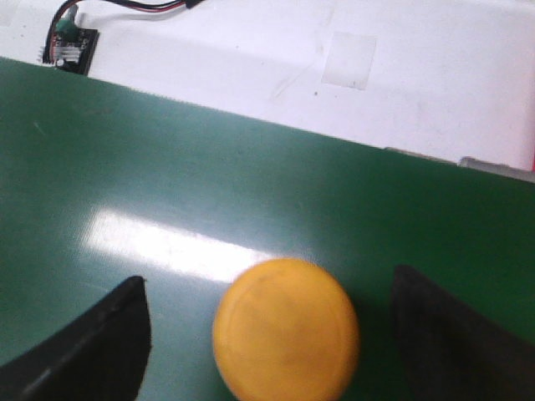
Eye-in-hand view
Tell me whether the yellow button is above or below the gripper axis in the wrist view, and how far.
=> down 1.4 cm
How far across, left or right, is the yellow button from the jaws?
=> right 0.4 cm
